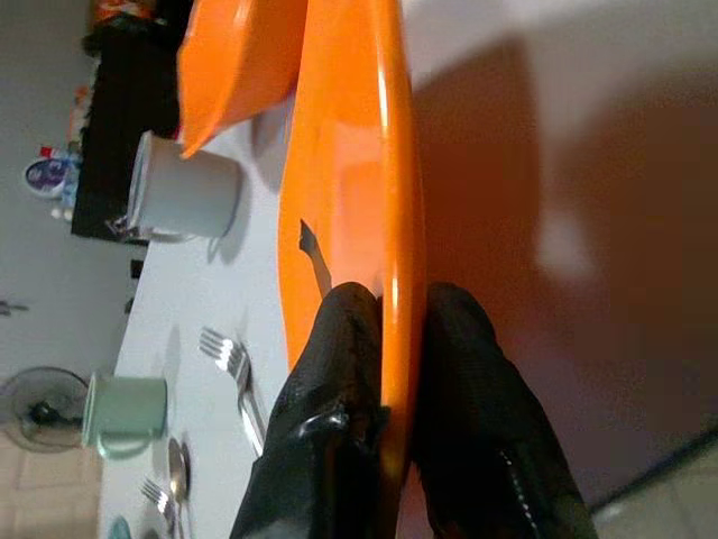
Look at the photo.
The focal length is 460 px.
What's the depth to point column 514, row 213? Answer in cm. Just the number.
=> 14.1
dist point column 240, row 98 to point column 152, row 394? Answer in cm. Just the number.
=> 40.2
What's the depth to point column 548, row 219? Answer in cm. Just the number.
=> 13.1
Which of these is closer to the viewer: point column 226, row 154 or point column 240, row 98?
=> point column 240, row 98
